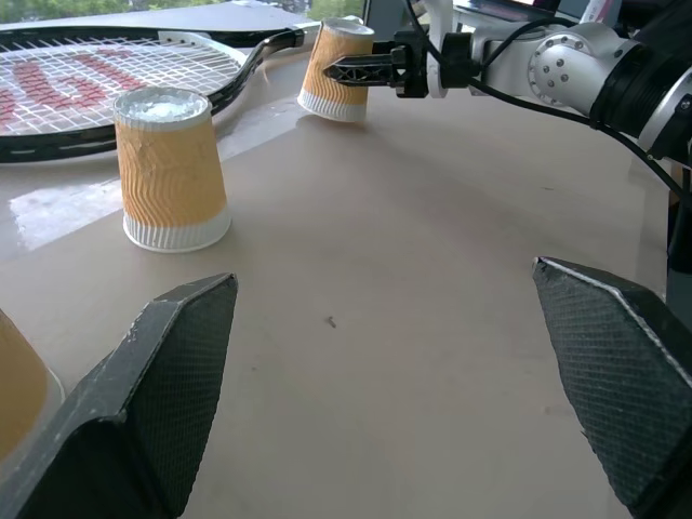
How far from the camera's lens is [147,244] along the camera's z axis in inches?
10.81

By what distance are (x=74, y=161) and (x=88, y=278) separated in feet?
0.468

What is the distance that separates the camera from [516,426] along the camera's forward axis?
21.0 centimetres

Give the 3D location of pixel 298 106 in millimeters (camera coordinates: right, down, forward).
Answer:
(-53, -181, 492)

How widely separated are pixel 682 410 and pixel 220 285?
0.084 metres

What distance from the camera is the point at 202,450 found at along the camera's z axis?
0.079 meters

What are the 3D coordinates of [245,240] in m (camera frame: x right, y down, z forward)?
(-0.069, -0.015, 0.298)

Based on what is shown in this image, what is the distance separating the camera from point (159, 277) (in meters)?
0.261

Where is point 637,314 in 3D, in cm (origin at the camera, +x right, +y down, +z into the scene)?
(4.8, 0.9, 6.9)

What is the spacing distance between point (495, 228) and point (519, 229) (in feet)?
0.068

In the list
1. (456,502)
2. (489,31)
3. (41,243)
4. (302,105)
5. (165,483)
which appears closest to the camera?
(165,483)

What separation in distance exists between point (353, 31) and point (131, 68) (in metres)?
0.260

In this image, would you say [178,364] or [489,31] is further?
[489,31]

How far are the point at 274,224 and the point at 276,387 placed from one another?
0.139 meters

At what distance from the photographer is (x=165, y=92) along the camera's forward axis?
0.875 ft

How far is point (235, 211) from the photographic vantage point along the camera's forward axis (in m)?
0.323

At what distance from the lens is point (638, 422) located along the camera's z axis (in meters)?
0.067

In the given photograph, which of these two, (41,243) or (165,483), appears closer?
(165,483)

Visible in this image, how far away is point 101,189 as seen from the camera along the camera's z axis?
0.321 meters

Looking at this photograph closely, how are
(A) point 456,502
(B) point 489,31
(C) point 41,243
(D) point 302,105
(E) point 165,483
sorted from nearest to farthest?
(E) point 165,483 < (A) point 456,502 < (C) point 41,243 < (B) point 489,31 < (D) point 302,105

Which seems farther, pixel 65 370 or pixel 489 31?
pixel 489 31

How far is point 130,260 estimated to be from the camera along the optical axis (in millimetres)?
269

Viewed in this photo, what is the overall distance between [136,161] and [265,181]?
0.132 metres
